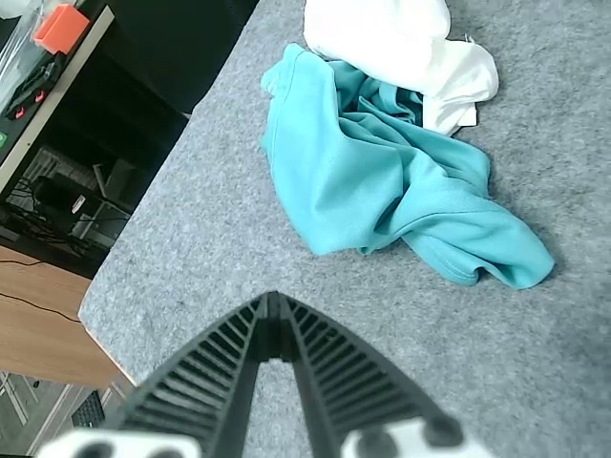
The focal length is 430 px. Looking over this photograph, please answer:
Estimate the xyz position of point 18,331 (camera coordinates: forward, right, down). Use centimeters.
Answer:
(124.0, -82.1, 28.9)

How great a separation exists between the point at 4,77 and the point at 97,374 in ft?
3.141

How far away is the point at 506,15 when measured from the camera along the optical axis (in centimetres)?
30.8

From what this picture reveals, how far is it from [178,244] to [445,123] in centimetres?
26.0

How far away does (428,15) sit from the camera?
0.284 m

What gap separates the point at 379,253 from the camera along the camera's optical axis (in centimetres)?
28.2

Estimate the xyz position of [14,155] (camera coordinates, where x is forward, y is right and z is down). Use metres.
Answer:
(0.887, -0.595, -0.156)

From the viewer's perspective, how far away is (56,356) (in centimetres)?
134.8

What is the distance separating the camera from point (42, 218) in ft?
4.783

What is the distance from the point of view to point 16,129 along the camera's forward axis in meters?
0.915

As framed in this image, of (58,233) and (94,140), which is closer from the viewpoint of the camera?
(94,140)

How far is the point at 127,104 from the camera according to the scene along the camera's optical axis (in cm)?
97.1

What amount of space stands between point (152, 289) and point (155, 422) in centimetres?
33.4

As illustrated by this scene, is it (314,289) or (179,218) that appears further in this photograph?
(179,218)

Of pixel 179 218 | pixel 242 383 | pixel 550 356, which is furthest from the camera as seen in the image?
pixel 179 218

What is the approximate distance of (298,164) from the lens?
272mm

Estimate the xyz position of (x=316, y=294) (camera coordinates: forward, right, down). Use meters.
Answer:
(0.294, 0.008, 0.043)

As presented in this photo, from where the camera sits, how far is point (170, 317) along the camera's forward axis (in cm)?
36.5

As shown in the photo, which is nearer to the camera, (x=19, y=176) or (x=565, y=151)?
(x=565, y=151)

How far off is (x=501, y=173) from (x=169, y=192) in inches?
12.67

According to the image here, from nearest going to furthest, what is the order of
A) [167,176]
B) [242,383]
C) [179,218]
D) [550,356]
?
[242,383], [550,356], [179,218], [167,176]

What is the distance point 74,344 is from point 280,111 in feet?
4.415

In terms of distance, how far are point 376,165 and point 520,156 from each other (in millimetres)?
91
